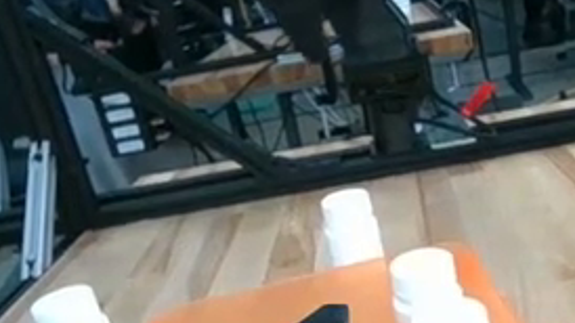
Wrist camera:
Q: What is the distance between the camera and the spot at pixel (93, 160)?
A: 32.8 inches
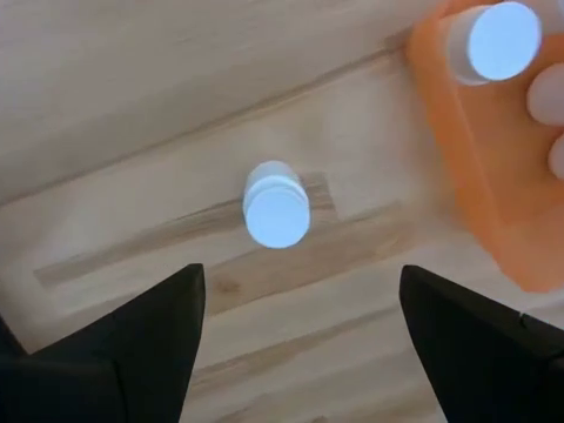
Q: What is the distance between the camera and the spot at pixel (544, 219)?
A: 11.9 inches
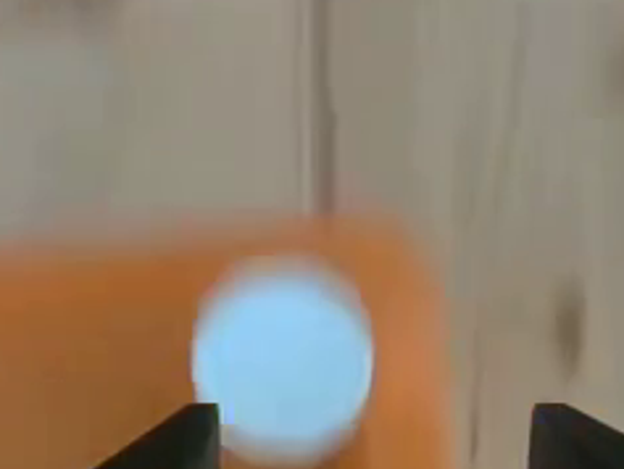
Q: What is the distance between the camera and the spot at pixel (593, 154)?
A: 10.1 inches
